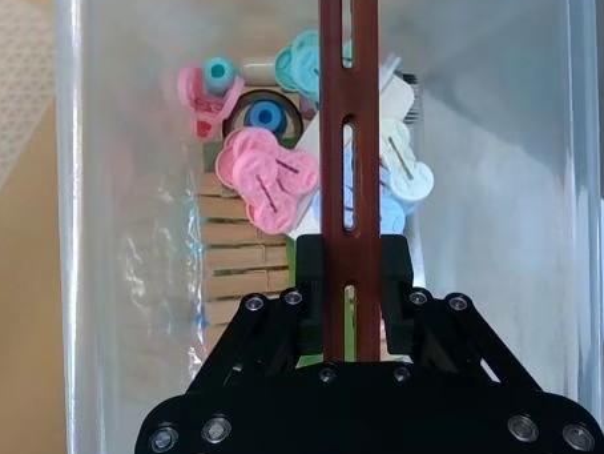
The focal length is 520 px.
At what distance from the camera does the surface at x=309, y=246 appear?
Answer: About 17 cm
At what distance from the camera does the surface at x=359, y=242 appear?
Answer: About 17 cm
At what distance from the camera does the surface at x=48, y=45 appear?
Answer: About 45 cm
